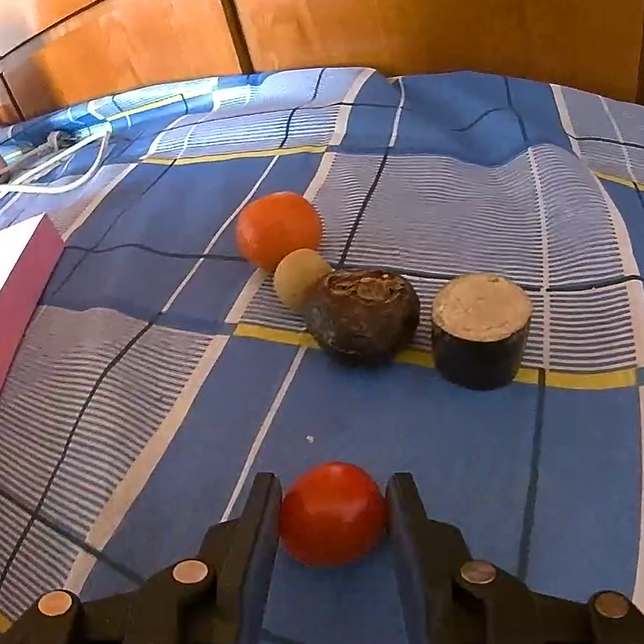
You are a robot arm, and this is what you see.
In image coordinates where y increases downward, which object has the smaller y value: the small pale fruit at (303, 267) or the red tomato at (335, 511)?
The small pale fruit
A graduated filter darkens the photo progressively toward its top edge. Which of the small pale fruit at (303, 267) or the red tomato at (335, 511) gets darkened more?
The small pale fruit
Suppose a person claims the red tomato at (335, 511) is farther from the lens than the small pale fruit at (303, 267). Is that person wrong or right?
Wrong
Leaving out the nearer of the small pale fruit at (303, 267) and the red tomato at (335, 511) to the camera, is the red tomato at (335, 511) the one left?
No
